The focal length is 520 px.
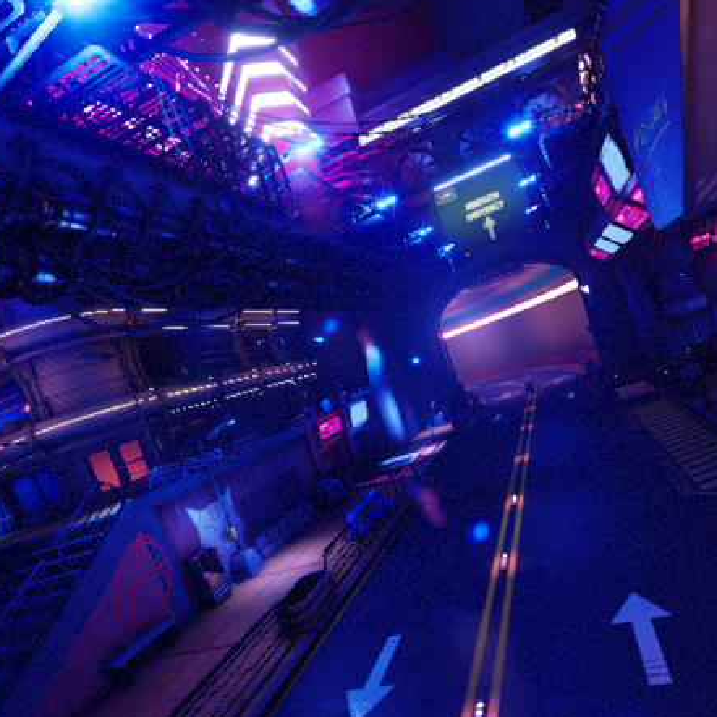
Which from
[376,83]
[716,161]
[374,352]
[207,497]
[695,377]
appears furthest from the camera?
[376,83]

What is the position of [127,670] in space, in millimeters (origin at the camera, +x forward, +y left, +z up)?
(14278, 6522, -8903)

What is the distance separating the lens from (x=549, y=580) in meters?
12.0

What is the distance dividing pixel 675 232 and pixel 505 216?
39.5 ft

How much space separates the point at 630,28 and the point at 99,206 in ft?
43.7

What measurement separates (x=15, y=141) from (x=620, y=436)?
74.8 ft

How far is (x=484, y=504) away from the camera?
1955 cm

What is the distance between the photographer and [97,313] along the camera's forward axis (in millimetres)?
26654

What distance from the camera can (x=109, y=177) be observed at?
12157mm

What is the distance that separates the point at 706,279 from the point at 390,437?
2655 cm

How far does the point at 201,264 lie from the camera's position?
17.6m

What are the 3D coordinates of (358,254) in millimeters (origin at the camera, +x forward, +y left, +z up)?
(27588, -119, 5168)

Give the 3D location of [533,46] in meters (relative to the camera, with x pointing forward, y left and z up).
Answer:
(40.87, -13.32, 23.13)

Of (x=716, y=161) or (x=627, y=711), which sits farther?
(x=716, y=161)

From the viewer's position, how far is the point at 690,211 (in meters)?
13.6

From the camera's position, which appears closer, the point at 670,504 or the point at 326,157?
the point at 670,504

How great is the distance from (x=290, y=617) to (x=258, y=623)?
1574 millimetres

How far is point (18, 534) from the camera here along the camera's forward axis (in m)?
24.7

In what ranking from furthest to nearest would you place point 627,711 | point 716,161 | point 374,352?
point 374,352 > point 716,161 > point 627,711

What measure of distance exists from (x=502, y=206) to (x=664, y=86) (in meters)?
30.1

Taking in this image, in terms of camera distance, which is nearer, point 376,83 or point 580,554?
point 580,554

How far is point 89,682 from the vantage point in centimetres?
1397

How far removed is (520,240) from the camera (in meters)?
41.5
